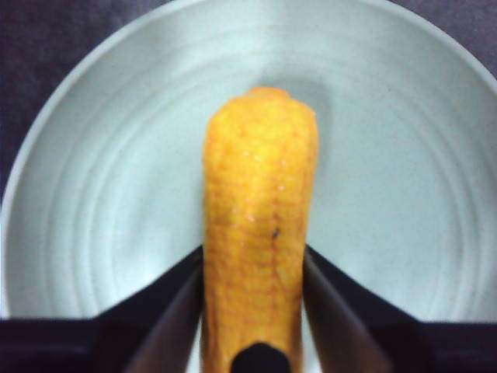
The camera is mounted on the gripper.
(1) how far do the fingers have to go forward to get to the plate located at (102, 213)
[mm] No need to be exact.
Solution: 15
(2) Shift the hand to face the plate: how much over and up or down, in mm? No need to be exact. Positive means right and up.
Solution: -62, 10
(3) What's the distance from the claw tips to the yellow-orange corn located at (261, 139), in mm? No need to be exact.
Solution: 52
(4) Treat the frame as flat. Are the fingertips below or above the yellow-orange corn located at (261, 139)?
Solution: below
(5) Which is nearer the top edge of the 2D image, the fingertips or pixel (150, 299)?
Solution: the fingertips
